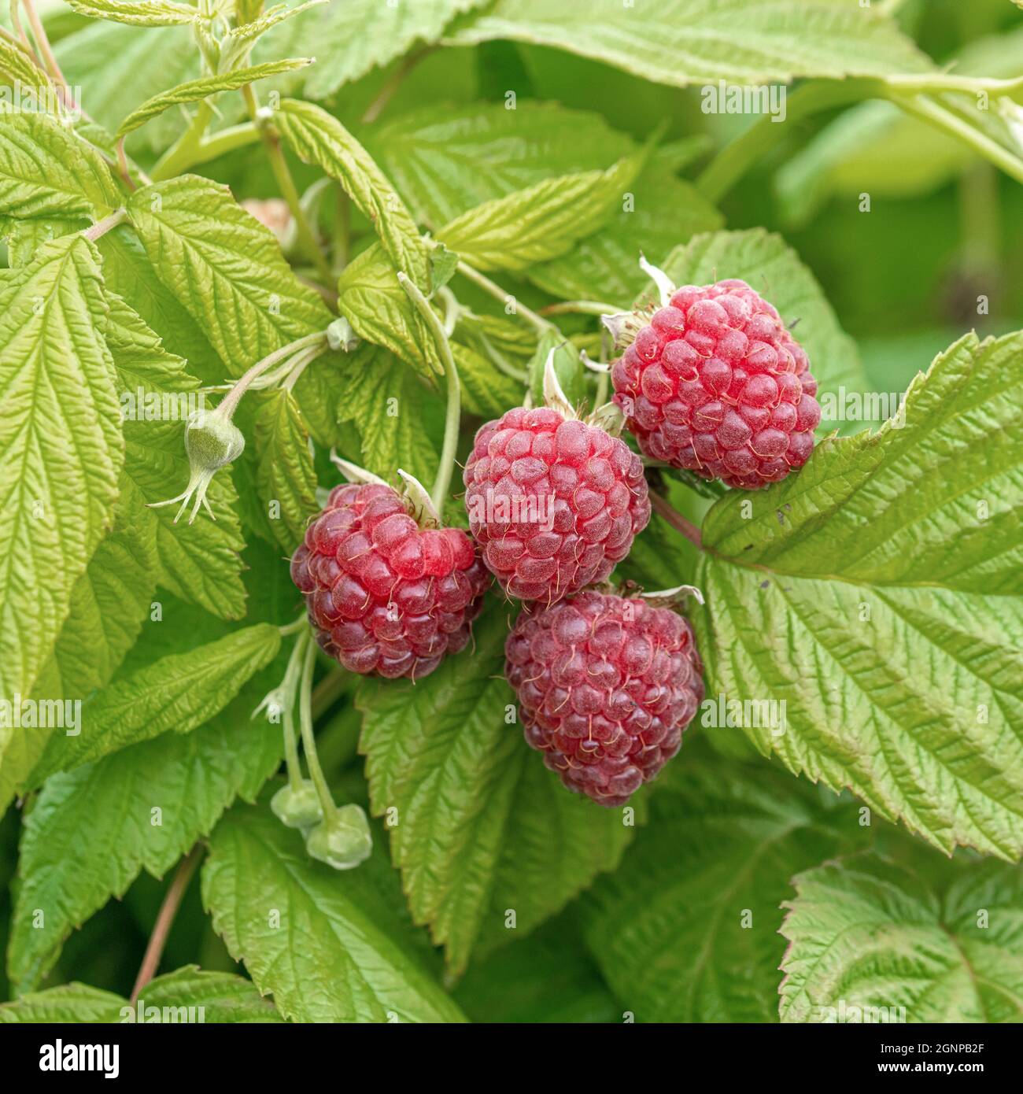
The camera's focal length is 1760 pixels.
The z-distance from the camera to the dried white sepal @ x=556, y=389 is 176 millimetres.
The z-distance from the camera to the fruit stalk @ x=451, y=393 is 181 millimetres.
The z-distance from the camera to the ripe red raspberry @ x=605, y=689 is 177 millimetres.
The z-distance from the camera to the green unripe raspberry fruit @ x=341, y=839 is 192 millimetres.
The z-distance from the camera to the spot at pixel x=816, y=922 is 198 millimetres.
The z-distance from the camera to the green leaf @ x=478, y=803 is 197 millimetres.
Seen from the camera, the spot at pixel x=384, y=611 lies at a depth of 175 millimetres.
